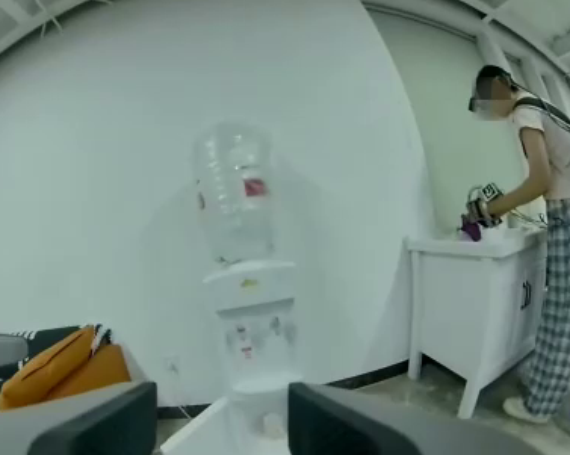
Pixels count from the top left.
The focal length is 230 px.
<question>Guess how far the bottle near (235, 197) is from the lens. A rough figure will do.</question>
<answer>28 in</answer>
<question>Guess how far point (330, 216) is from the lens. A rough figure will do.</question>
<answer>45 in</answer>
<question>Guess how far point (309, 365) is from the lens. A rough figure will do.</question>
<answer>43 in</answer>
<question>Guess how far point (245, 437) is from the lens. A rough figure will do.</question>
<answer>26 in</answer>
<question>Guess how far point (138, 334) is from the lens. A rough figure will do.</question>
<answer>35 in</answer>
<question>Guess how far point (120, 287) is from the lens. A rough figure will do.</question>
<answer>35 in</answer>
